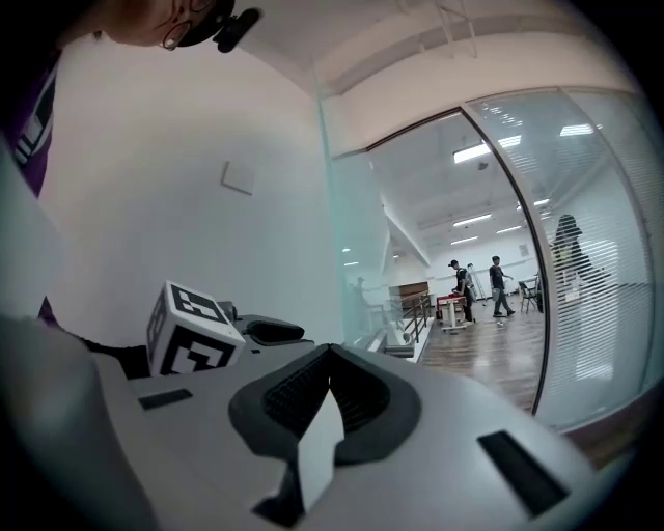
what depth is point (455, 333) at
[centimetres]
roughly 328.9cm
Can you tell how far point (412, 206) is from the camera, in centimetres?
roughly 378.3cm
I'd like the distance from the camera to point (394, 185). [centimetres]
roughly 310.2cm
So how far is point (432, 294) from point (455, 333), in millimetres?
roughly 1607mm
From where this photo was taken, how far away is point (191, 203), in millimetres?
roughly 257mm
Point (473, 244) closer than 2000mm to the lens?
nope
